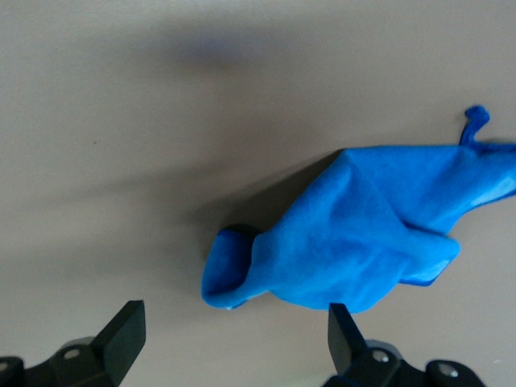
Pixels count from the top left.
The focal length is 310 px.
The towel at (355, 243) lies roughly 9.6 centimeters from the fingertips.
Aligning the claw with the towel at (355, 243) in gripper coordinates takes 7.7 centimeters to the right and 2.0 centimeters up.
